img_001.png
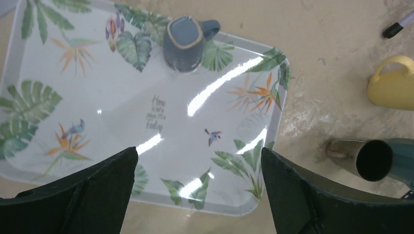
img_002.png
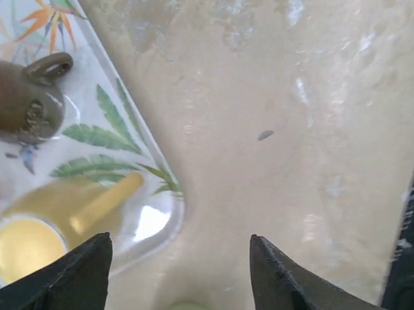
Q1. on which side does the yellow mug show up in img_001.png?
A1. right

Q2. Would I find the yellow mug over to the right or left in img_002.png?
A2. left

